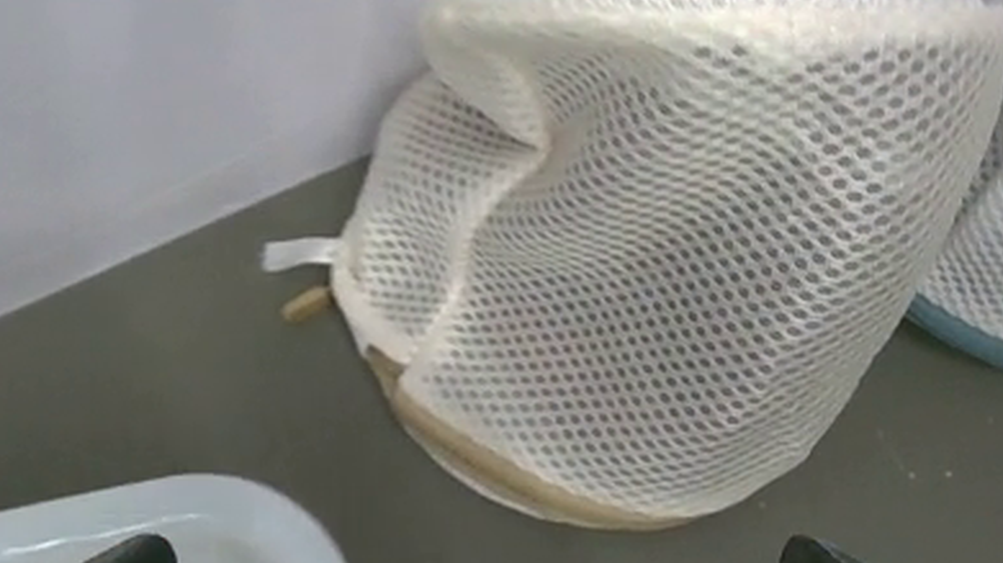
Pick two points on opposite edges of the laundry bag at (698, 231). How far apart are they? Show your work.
Actual size ≈ 16.5 cm
Edges: (398, 105), (898, 315)
Apparent size = √((898 − 398)² + (315 − 105)²) = 542 px
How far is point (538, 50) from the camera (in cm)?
25.2
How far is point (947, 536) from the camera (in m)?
0.33
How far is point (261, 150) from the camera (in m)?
0.35
